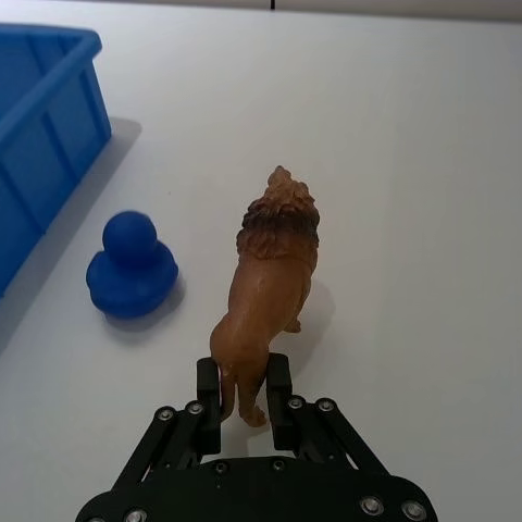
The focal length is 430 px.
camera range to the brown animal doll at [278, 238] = 168 mm
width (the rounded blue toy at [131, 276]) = 42 mm
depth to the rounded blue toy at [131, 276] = 210 mm
